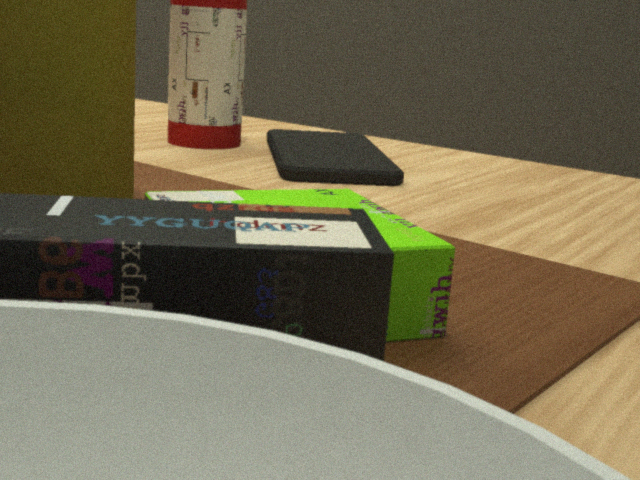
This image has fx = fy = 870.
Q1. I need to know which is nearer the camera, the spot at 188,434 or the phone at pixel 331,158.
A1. The spot at 188,434.

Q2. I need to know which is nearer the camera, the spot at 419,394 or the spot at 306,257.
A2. The spot at 419,394.

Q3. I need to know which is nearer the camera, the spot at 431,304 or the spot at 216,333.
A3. The spot at 216,333.

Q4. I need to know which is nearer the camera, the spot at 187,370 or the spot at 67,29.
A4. The spot at 187,370.

